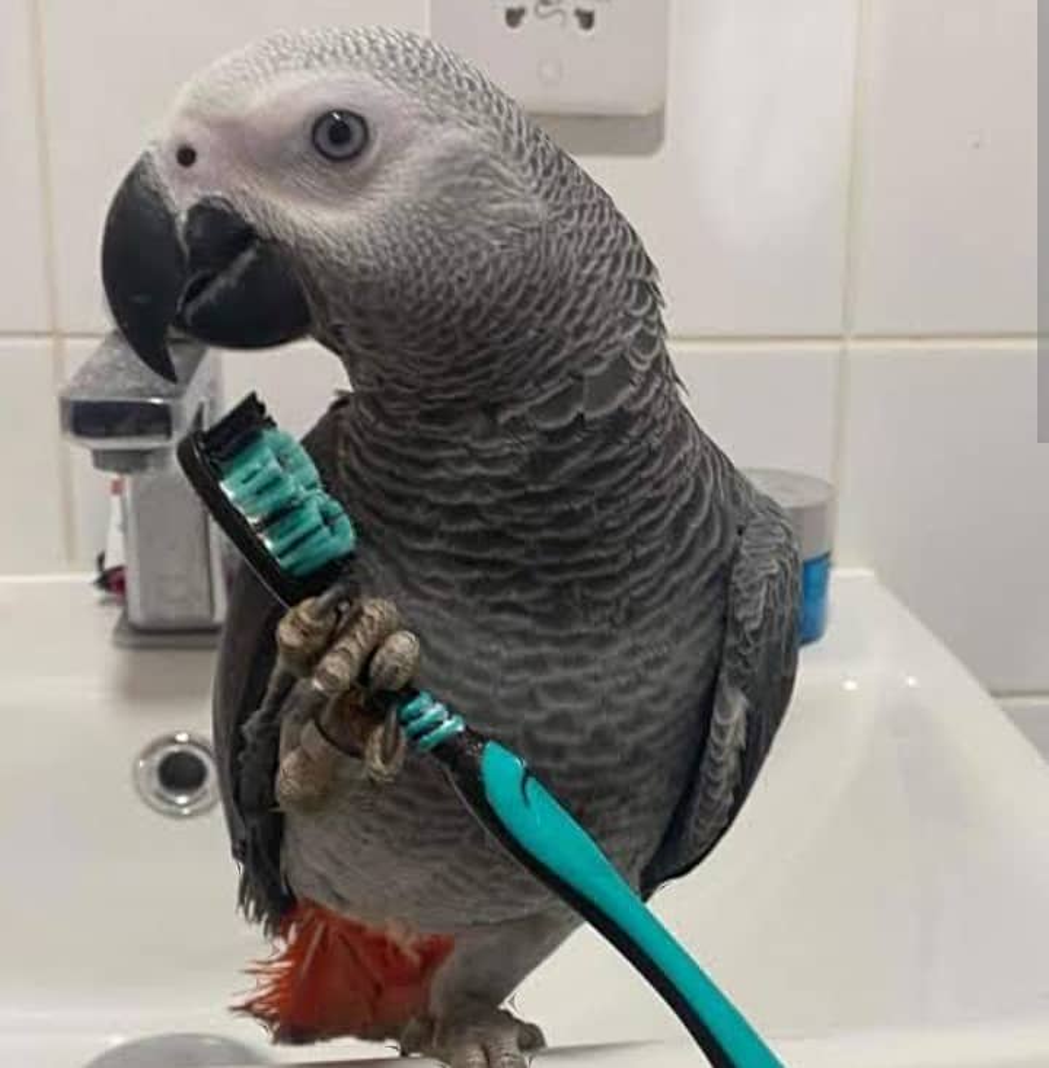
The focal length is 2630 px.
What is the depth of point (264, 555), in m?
0.492
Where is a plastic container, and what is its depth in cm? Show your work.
Pixel: (809, 535)
Edge pixels: (791, 471), (822, 635)
Apparent size = √((822 − 791)² + (635 − 471)²) = 167 px
Actual size ≈ 5.0 cm
Distance = focal length × actual size ÷ apparent size = 2630 × 5.0 ÷ 167 = 78.7 cm
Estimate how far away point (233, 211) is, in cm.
50.1
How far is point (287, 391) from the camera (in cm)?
80.5
